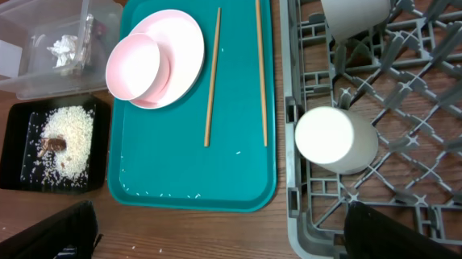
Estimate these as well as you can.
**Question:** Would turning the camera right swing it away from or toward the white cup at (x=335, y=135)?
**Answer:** toward

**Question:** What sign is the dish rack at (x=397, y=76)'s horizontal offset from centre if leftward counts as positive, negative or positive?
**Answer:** negative

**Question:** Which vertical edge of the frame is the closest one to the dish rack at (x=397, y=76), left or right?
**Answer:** right

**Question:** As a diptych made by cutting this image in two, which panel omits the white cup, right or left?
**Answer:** left

